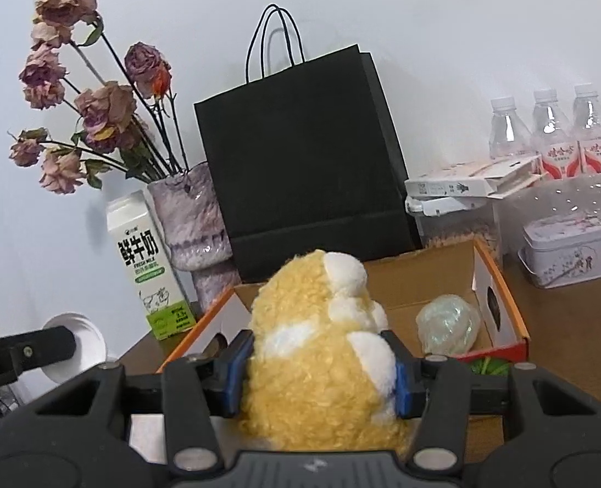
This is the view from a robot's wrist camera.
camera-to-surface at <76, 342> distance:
19.2 centimeters
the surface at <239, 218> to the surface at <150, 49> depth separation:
11.7 centimeters
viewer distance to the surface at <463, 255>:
45.9 centimeters
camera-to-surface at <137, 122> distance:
54.4 centimeters
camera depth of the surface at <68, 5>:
33.0 centimeters
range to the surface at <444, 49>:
48.9 centimeters
